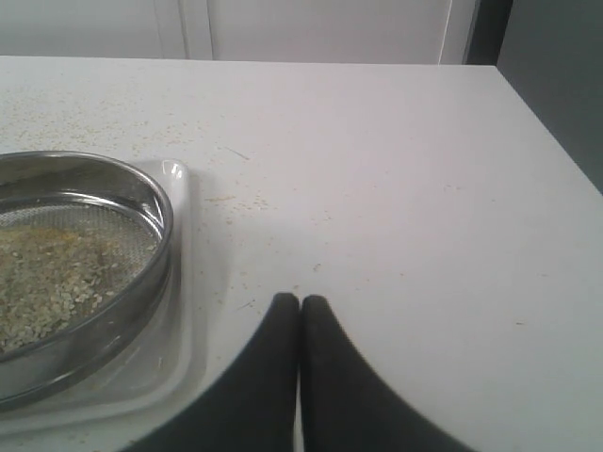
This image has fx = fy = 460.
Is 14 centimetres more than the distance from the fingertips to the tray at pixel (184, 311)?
no

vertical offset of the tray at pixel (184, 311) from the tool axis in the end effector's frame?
down by 10.9 centimetres

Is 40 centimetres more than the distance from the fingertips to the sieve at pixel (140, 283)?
yes

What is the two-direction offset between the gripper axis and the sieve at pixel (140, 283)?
left by 9.4 centimetres, down by 7.1 centimetres

